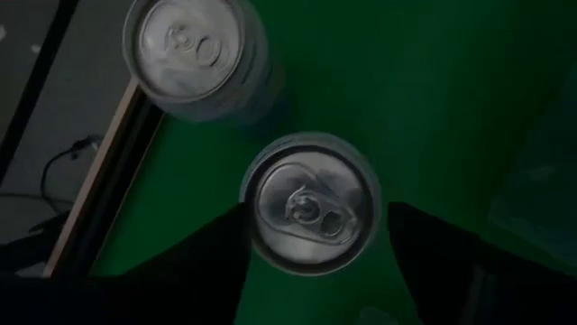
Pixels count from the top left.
To aim the arm at the Spindrift can @ (203, 68), jog it 4.7 centimetres left and 5.2 centimetres up.
The forward offset of the Spindrift can @ (203, 68) from the gripper's fingertips along the gripper's axis is 3.3 centimetres.
